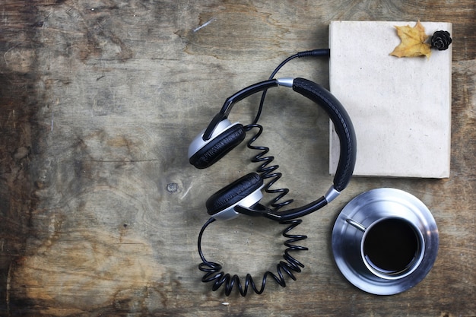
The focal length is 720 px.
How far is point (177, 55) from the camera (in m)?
0.935
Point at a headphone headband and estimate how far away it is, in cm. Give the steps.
Pixel: (340, 129)
Edge pixels: (259, 82), (337, 194)
Size in the image = √((337 - 259)² + (194 - 82)²) = 136 px
True size ≈ 16.4 cm
Depth = focal length × true size / size in the image = 720 × 16.4 / 136 = 86.8 cm
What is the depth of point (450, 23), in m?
0.916
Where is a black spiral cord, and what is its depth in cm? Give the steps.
Pixel: (291, 239)
Edge pixels: (243, 296), (300, 52)
Size in the image = √((300 - 243)² + (296 - 52)²) = 251 px
True size ≈ 32.4 cm
Depth = focal length × true size / size in the image = 720 × 32.4 / 251 = 92.9 cm
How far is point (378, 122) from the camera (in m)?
0.912
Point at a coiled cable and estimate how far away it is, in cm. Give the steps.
Pixel: (249, 280)
Edge pixels: (201, 278), (307, 248)
Size in the image = √((307 - 201)² + (278 - 248)²) = 110 px
True size ≈ 14.2 cm
Depth = focal length × true size / size in the image = 720 × 14.2 / 110 = 92.9 cm
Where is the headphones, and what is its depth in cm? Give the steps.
Pixel: (254, 182)
Edge pixels: (226, 293), (306, 52)
Size in the image = √((306 - 226)² + (293 - 52)²) = 254 px
True size ≈ 30.9 cm
Depth = focal length × true size / size in the image = 720 × 30.9 / 254 = 87.6 cm
